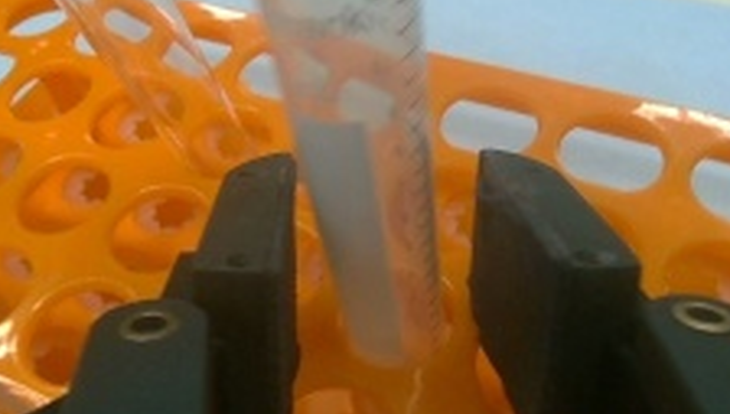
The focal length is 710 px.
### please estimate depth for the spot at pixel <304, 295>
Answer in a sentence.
From where the picture was taken, the spot at pixel <304, 295> is about 104mm away.

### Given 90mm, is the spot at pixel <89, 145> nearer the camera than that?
no

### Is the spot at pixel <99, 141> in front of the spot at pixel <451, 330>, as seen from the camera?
no

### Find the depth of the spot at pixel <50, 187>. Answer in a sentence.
The spot at pixel <50, 187> sits 134mm from the camera.

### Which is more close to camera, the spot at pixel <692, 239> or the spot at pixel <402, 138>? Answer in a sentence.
Of the spot at pixel <692, 239> and the spot at pixel <402, 138>, nearest the camera position is the spot at pixel <402, 138>.

